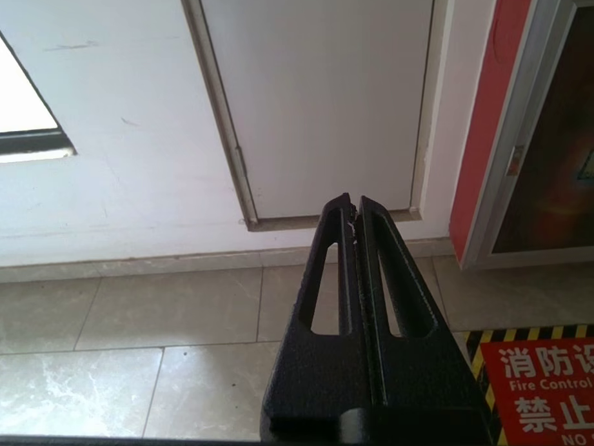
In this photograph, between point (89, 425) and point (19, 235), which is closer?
point (89, 425)

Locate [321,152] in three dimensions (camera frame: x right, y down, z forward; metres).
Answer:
(0.074, -0.207, 1.214)

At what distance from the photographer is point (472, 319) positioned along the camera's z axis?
1297mm

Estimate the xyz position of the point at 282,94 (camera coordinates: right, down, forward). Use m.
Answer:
(-0.033, -0.330, 1.081)

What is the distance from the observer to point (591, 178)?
988 mm

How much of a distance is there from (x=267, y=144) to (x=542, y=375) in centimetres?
102.6

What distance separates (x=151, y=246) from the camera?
58.70 inches

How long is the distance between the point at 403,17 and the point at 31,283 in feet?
5.158

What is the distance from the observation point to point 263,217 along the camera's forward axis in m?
1.419

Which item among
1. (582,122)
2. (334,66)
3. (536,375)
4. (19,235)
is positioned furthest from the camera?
(19,235)

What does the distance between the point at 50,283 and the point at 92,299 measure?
211 mm

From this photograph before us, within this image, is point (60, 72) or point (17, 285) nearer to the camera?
point (60, 72)

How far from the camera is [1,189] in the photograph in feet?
4.311

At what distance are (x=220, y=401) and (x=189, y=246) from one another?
52.9 centimetres

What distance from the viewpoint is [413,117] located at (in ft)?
3.694

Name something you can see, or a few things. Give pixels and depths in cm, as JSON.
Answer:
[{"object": "red floor sign", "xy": [593, 391], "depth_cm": 110.7}]

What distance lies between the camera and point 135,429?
1220 millimetres

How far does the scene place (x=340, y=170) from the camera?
1261mm
